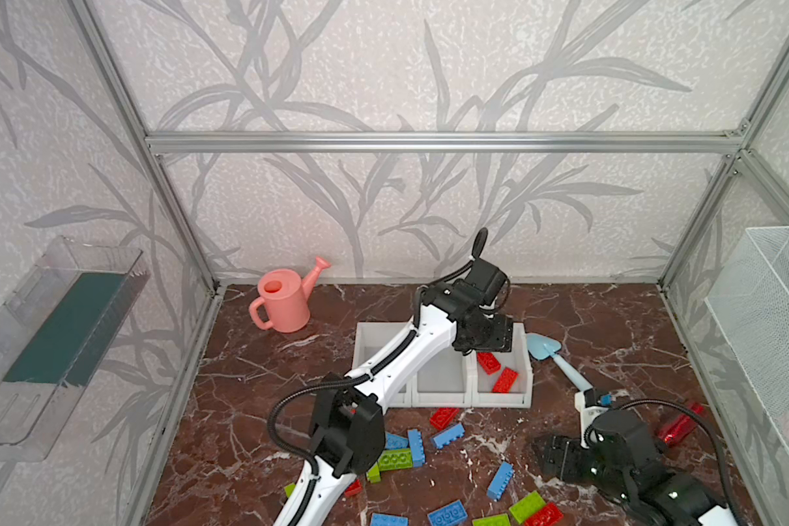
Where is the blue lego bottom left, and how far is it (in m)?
(381, 525), 0.835 m
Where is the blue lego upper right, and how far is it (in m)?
(457, 431), 0.938 m
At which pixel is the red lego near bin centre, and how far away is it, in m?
(442, 418), 0.960 m
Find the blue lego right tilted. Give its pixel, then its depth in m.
(504, 473), 0.879 m
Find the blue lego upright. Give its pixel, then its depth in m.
(414, 438), 0.935 m
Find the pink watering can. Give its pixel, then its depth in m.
(286, 297), 1.056 m
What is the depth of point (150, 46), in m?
0.839
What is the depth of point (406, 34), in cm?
83.1
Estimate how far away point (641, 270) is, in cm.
125.3
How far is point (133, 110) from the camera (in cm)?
89.6
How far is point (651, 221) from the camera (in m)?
1.142
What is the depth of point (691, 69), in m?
0.878
